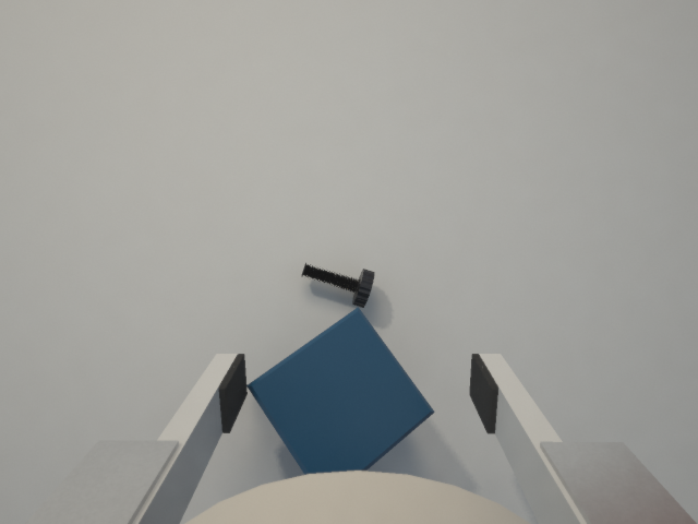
Q: The bolt at (345, 283) and the block at (340, 399): which one is nearer to the camera?
A: The block
Q: which is nearer, the spot at (149, 333) or the spot at (447, 236)
A: The spot at (149, 333)
Q: Tell me the distance from the viewpoint to the spot at (551, 381). Give it in inches.
A: Approx. 7.2 inches
Q: I need to know if the spot at (21, 128) is closer than 5.1 inches to the camera. Answer yes or no.
A: No
